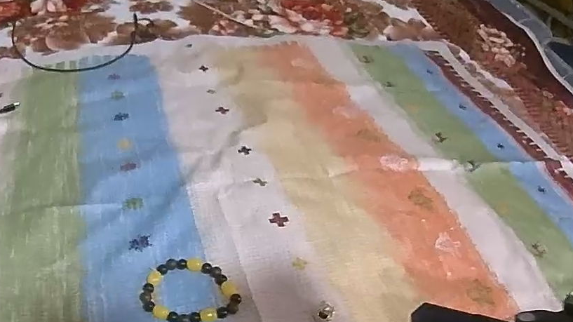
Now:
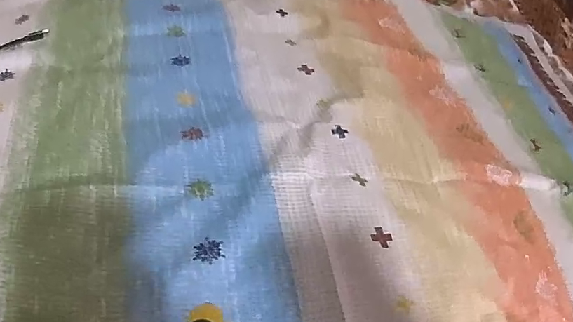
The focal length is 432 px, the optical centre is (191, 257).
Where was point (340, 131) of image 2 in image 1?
[245, 150]
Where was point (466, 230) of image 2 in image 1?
[359, 207]
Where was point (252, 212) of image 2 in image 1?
[173, 213]
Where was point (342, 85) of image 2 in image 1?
[251, 117]
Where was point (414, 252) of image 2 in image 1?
[308, 227]
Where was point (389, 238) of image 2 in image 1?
[285, 219]
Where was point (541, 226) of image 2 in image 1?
[440, 197]
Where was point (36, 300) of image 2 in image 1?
[15, 285]
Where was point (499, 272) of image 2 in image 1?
[394, 235]
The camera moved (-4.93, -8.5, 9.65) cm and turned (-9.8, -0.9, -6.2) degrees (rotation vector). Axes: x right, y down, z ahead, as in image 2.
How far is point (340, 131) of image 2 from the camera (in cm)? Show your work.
Match in image 1: (245, 150)
Lens distortion: too large to triangulate
Estimated depth ≈ 37.9 cm
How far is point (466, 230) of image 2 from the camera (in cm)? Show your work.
Match in image 1: (359, 207)
Lens distortion: too large to triangulate
Estimated depth ≈ 33.5 cm
